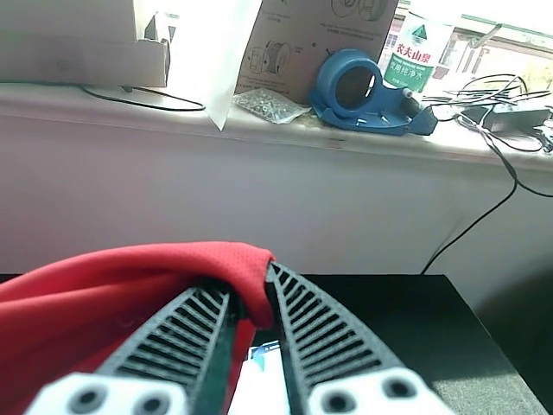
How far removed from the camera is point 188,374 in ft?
0.280

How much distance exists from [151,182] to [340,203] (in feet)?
0.826

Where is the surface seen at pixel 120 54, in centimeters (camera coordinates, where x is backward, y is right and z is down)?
(-40.8, -15.7, -15.1)

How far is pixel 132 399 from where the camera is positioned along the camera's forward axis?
74 mm

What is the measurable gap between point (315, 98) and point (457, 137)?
200 millimetres

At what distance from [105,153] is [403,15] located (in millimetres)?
395

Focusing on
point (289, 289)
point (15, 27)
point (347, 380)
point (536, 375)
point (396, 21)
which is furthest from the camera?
point (536, 375)

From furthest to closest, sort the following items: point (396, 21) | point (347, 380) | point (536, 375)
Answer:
1. point (536, 375)
2. point (396, 21)
3. point (347, 380)

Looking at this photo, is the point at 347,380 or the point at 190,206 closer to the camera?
the point at 347,380

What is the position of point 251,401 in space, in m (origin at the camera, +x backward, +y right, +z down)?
(-0.423, -0.023, 0.215)

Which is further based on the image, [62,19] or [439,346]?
[439,346]

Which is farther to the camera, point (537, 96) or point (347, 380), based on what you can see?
point (537, 96)

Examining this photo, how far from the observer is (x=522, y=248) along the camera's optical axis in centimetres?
65.6

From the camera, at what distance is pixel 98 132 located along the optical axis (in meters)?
0.434

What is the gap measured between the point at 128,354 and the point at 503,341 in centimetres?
90.1

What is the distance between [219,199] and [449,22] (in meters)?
0.357

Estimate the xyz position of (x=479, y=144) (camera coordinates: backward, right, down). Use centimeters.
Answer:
(-51.7, 27.1, -7.3)

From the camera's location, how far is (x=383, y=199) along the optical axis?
21.69 inches

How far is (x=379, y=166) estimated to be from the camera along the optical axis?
0.513 m

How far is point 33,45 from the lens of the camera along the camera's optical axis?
1.269 feet

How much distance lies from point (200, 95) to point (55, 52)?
0.487 feet

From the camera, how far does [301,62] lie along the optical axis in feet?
1.551

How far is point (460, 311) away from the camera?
62.3 cm
